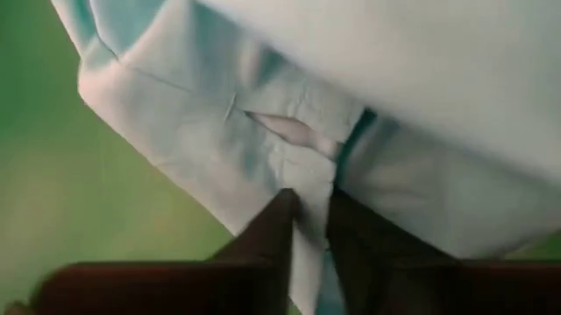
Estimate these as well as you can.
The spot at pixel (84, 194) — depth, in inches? 6.7
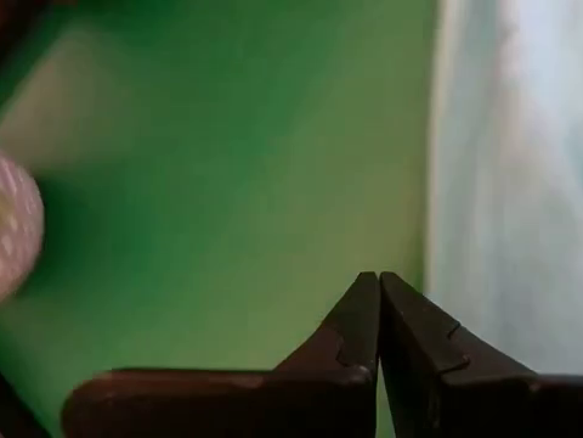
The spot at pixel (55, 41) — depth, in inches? 10.8
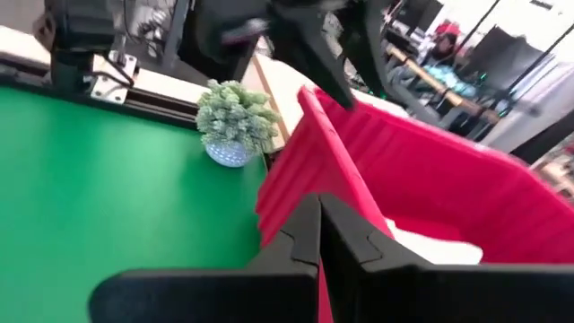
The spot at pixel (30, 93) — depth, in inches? 17.7
